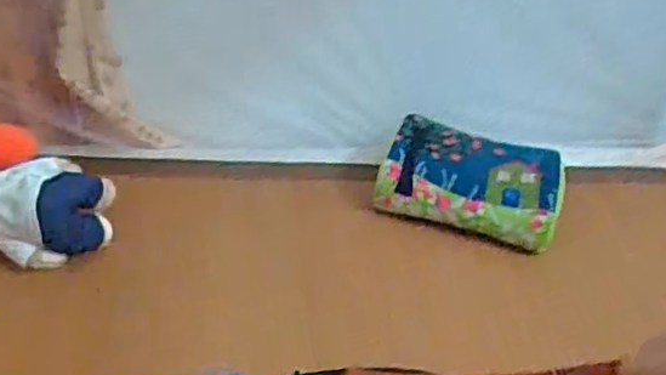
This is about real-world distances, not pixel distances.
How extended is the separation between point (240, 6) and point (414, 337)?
2.505 ft

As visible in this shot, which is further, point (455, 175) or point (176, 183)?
point (176, 183)

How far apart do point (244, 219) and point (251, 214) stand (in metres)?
0.02

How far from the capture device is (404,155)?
1.49 metres

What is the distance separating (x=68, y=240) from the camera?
1261 mm

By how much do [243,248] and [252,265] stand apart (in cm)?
4.6

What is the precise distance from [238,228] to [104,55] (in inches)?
17.98

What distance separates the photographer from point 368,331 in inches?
57.78

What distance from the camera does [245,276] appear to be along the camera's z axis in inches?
60.80

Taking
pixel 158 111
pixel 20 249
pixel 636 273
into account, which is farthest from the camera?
pixel 158 111

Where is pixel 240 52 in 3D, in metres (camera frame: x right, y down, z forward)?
(-0.195, -0.284, 1.599)

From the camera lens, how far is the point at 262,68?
1592mm

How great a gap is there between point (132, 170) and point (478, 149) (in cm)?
74.1

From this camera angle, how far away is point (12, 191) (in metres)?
1.25

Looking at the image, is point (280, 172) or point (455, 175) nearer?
point (455, 175)

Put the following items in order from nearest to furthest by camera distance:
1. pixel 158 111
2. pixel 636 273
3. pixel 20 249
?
1. pixel 20 249
2. pixel 636 273
3. pixel 158 111

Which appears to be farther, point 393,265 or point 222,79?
point 222,79

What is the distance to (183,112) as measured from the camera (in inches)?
63.33

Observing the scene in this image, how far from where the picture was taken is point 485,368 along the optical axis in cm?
144.8

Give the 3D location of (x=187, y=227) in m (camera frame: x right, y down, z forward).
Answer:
(-0.306, 0.084, 1.593)

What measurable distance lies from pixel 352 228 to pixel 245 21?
1.617 feet

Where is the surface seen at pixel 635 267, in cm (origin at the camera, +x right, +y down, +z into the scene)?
(56.4, 14.9, 141.2)

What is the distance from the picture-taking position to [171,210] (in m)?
1.60
